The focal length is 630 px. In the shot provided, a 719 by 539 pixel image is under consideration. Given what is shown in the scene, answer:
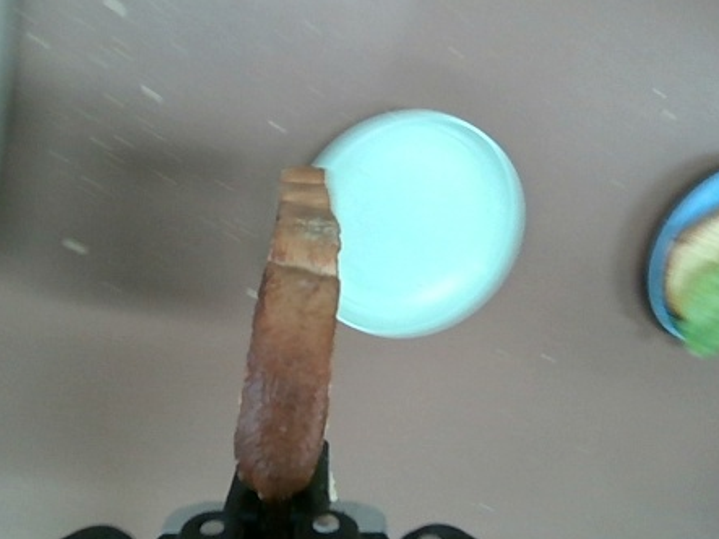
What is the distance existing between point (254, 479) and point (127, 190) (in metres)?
0.392

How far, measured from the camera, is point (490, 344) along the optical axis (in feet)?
2.085

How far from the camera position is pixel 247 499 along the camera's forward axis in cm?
13.1

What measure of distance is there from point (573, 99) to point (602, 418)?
362 millimetres

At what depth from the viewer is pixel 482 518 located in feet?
2.386

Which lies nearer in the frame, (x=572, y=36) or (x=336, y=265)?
(x=336, y=265)

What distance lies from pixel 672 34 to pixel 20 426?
66.1cm

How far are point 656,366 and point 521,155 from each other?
0.311 m

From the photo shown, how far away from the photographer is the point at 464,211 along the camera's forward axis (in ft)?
1.834

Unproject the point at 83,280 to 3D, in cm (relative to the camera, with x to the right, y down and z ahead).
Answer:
(-22.2, 0.8, 49.4)

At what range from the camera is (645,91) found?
57.0 cm

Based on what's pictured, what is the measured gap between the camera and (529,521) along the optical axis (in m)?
0.751

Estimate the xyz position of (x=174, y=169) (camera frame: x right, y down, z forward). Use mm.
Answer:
(-145, -78, 480)

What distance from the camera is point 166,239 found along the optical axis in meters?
0.500

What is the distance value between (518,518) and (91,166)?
0.600 meters

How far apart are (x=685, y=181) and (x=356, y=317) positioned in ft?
1.145

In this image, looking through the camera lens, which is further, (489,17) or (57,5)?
(489,17)

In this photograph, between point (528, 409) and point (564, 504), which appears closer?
point (528, 409)

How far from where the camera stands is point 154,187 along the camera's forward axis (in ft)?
1.577

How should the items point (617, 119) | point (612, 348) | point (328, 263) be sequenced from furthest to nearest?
1. point (612, 348)
2. point (617, 119)
3. point (328, 263)

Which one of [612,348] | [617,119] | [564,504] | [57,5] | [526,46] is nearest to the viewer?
[57,5]

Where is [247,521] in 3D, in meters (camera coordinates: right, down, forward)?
(-0.022, 0.050, 0.125)

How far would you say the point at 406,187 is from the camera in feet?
1.756
